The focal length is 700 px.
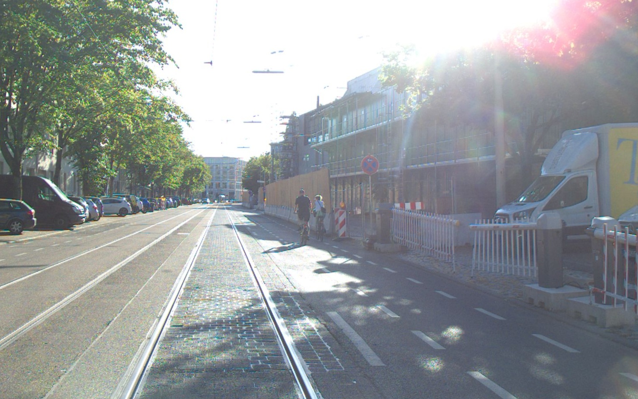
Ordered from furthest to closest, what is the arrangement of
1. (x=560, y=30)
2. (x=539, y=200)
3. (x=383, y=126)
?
(x=383, y=126) → (x=539, y=200) → (x=560, y=30)

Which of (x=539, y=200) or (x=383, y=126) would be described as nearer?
(x=539, y=200)

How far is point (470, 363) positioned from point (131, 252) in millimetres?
14284

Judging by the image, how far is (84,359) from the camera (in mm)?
6494

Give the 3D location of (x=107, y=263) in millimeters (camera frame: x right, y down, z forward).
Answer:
(-4952, 1433, 16288)

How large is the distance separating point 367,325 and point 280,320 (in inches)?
43.7

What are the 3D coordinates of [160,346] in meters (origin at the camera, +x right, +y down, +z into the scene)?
(-1.67, 1.47, 7.31)

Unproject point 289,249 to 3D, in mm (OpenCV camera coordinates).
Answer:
(-902, 1469, 21554)

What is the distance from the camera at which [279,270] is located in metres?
15.2

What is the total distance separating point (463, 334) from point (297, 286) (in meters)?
4.66

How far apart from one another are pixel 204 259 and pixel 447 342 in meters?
10.7

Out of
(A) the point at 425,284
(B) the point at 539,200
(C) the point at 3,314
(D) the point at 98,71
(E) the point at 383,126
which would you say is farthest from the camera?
(E) the point at 383,126

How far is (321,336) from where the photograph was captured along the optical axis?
26.5ft

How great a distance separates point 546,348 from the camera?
779 centimetres

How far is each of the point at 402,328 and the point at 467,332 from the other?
0.78 metres

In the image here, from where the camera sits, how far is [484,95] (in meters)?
22.5

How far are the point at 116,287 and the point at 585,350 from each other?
7.50 m

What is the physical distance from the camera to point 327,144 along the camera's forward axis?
2390 inches

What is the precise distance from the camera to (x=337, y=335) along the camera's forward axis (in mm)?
8150

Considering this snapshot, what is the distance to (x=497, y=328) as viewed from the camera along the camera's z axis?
29.7ft

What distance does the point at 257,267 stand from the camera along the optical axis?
1614cm

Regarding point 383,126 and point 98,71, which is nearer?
point 98,71
